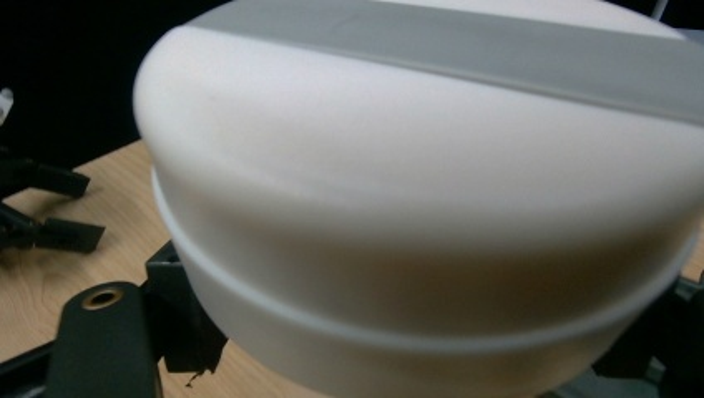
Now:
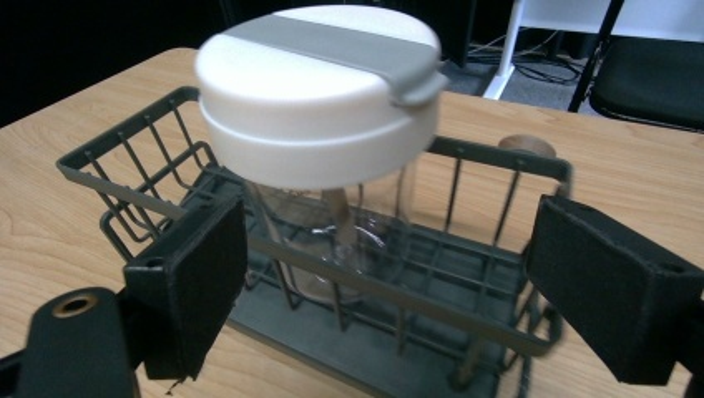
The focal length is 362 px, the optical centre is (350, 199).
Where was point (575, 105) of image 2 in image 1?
out of view
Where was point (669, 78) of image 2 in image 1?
out of view
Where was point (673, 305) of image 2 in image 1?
on the gripper
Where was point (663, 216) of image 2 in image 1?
out of view
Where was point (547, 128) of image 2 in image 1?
out of view
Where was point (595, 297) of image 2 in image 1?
on the gripper
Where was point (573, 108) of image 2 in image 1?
out of view
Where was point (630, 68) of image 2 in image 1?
out of view
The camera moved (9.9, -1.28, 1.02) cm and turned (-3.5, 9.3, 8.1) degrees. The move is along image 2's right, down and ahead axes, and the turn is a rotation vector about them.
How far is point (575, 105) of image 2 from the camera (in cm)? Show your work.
Match in image 1: out of view, so can't triangulate
Depth by eye: about 81.8 cm
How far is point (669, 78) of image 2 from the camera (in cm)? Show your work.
Match in image 1: out of view, so can't triangulate
Depth by eye: about 72.8 cm
